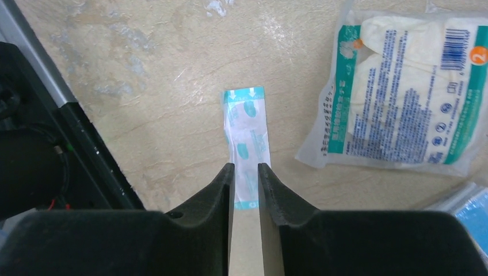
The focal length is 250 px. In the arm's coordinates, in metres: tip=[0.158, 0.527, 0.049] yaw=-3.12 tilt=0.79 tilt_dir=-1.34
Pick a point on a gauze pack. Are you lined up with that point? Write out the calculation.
Gauze pack: at (400, 120)
Where the gripper would land if lowered vertically: (256, 157)
Error right in the image ≈ 0.091 m
Error up in the image ≈ 0.027 m
Image right, in the arm's axes = (cos(yaw), sin(yaw)) = (cos(-3.12), sin(-3.12)) = (-1.000, -0.022)
Image up, in the arm's axes = (-sin(yaw), cos(yaw)) = (0.022, -1.000)
Move = error right * image right + error up * image up = 0.091 * (-1.000, -0.022) + 0.027 * (0.022, -1.000) = (-0.090, -0.029) m
New position = tip + move = (0.158, 0.527) + (-0.090, -0.029) = (0.068, 0.498) m
Length of the move = sqrt((-0.090)^2 + (-0.029)^2) = 0.095 m
Lined up (within 0.02 m)? 0.095 >= 0.02, so no
